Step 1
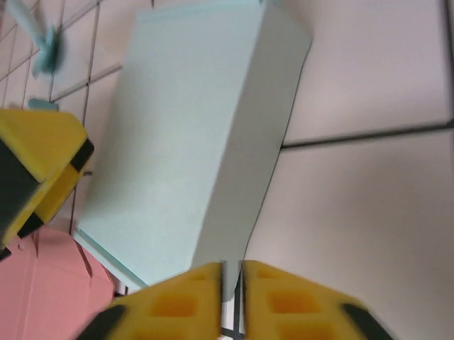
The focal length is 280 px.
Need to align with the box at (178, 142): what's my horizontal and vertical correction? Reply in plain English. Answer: In its own frame, the gripper should go toward the box at (178, 142) by 2.6 cm left and 2.5 cm up.
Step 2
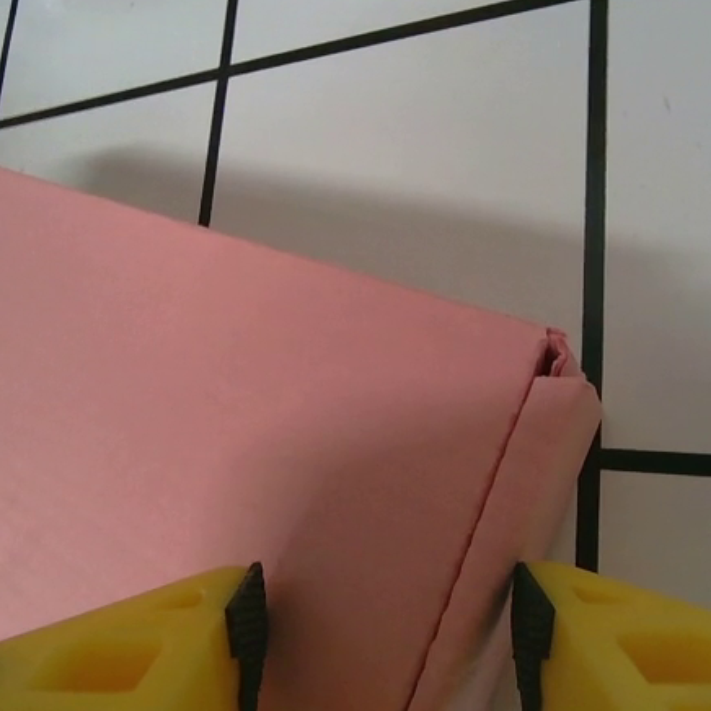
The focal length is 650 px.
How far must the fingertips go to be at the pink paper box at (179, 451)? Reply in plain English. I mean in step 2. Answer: The distance separating the pink paper box at (179, 451) from the fingertips is 4.5 cm.
